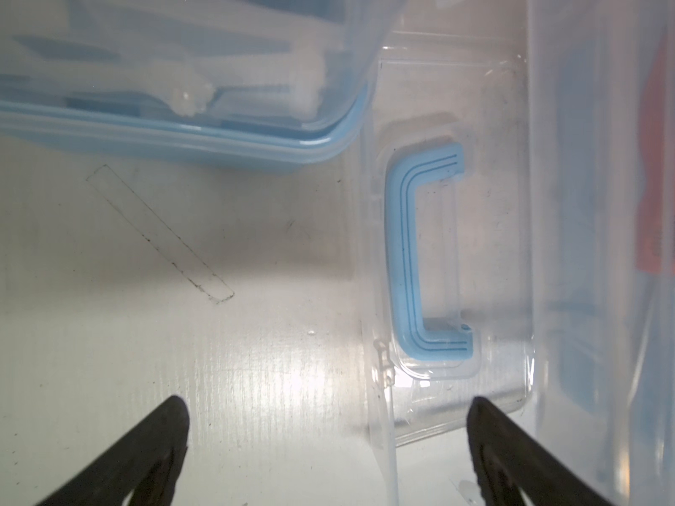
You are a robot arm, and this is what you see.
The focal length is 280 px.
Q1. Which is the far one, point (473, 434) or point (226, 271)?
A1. point (226, 271)

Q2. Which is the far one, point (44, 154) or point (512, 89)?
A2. point (512, 89)

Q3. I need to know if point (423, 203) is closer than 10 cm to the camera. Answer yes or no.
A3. no

